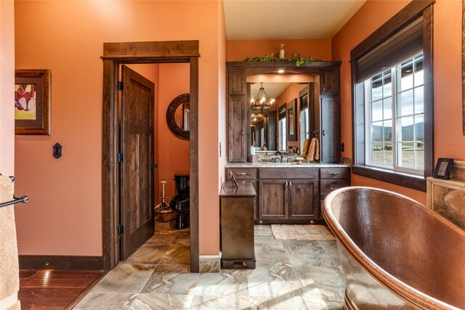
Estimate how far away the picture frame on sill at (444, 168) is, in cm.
177.5
